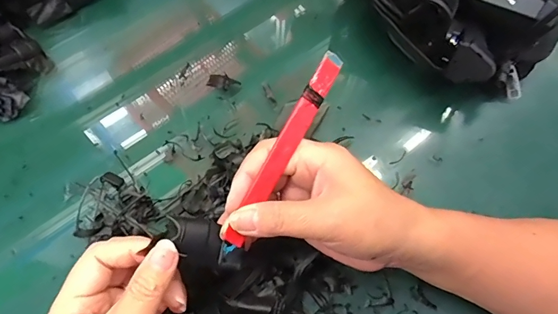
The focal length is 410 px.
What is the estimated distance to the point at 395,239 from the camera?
25.5cm

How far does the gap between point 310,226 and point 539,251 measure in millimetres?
168

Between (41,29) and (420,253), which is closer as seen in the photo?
(420,253)

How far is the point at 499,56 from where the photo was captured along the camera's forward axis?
15.87 inches

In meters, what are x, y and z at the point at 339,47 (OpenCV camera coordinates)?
(0.077, -0.140, 0.523)

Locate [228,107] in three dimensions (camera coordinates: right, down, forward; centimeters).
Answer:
(-5.1, -4.9, 41.1)

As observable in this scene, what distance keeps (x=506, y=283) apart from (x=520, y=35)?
23.1 centimetres

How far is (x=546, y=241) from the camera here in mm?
290

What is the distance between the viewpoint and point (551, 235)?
0.295m

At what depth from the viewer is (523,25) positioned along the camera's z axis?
37.4cm

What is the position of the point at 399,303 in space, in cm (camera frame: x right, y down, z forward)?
(10.1, 12.2, 34.2)

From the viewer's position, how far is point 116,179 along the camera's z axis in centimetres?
37.3

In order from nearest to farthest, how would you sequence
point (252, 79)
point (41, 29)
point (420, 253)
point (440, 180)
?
point (420, 253), point (440, 180), point (41, 29), point (252, 79)

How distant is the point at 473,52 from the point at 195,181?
27.5 centimetres

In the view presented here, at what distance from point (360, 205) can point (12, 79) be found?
1.198ft

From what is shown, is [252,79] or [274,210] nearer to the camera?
[274,210]

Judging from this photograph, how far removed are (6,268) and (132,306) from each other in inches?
19.24

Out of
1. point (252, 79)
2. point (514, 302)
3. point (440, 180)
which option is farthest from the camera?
point (252, 79)

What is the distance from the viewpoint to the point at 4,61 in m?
0.396

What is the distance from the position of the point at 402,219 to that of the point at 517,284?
0.347 feet

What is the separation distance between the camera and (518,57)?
1.301ft

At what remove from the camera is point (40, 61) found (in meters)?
0.425

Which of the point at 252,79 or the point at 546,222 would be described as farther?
the point at 252,79
